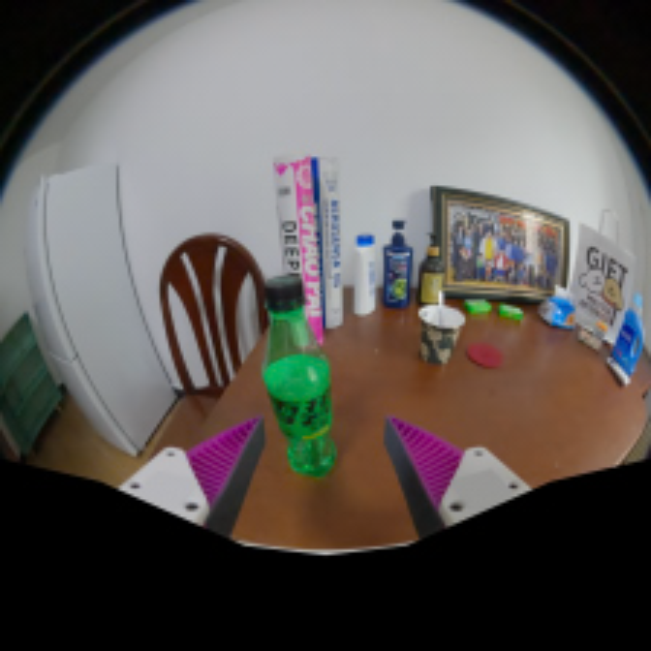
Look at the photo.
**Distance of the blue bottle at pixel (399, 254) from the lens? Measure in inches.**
Somewhere near 24.4 in.

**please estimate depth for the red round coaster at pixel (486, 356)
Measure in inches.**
Maybe 18.6 in.

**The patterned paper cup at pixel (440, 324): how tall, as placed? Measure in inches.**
It's 3.7 in tall.

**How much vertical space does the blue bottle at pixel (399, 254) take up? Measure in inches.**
Its top is 8.7 in up.

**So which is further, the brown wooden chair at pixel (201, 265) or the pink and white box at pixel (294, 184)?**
Probably the brown wooden chair.

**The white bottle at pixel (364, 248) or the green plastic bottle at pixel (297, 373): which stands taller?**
It's the green plastic bottle.

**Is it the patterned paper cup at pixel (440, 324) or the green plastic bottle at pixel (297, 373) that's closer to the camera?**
The closer one is the green plastic bottle.

